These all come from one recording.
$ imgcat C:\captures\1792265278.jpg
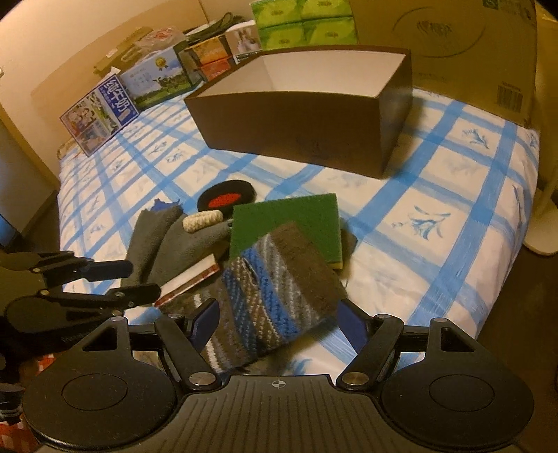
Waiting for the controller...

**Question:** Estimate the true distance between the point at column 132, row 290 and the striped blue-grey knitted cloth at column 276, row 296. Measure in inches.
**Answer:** Roughly 4.7 inches

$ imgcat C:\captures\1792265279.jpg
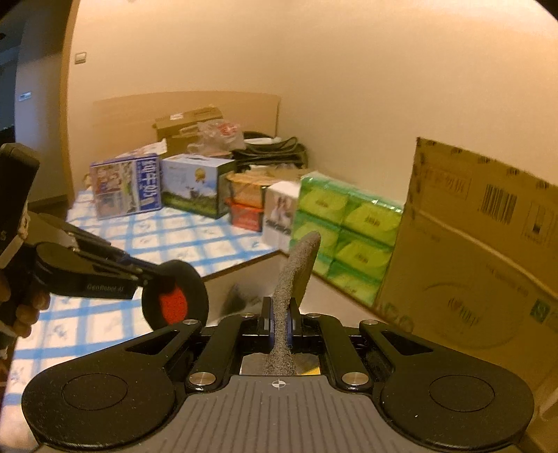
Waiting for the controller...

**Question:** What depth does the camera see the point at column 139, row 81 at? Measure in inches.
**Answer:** Roughly 50.8 inches

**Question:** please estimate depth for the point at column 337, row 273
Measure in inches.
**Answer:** Roughly 24.1 inches

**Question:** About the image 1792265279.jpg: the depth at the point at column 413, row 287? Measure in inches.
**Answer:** Roughly 17.6 inches

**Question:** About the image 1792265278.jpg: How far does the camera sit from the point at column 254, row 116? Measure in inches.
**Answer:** Roughly 13.8 inches

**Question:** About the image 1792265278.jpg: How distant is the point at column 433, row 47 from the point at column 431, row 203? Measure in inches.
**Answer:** Roughly 14.0 inches

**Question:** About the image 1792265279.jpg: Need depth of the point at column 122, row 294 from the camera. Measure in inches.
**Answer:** Roughly 6.2 inches

